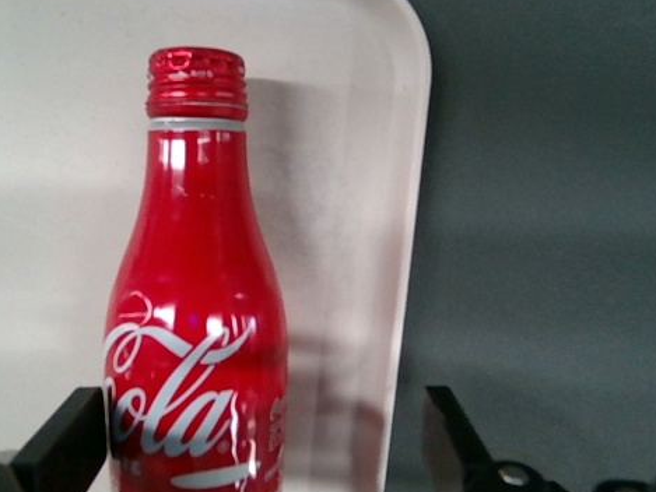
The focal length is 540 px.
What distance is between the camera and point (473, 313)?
0.626 ft

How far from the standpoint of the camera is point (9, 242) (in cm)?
18.0

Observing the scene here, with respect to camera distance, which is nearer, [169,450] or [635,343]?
[169,450]

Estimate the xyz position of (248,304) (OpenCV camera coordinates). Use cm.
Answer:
(-2.0, 1.5, 13.7)

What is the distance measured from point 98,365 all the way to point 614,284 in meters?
0.181

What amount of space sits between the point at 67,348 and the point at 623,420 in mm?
196

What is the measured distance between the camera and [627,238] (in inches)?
7.46

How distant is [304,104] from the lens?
0.179 m

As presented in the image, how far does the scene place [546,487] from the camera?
9.8 cm

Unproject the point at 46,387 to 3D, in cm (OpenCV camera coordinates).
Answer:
(-10.0, 5.0, 18.7)

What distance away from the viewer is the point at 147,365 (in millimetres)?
130

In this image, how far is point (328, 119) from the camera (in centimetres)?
18.0

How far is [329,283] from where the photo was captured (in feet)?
0.611

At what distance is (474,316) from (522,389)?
0.031 metres

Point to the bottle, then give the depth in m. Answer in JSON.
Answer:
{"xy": [199, 338], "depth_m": 0.130}

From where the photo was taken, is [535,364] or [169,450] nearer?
[169,450]

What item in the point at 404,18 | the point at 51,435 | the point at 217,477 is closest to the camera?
the point at 51,435
